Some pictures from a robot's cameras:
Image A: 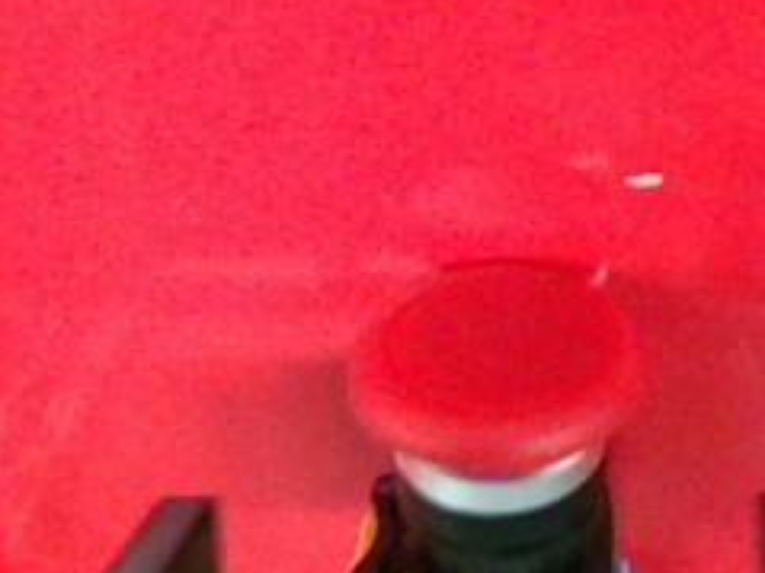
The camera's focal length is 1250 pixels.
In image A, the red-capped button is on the right.
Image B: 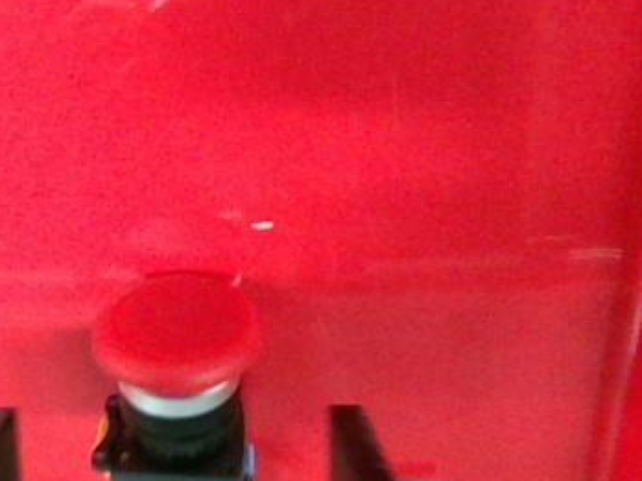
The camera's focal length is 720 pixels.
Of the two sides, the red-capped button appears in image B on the left.
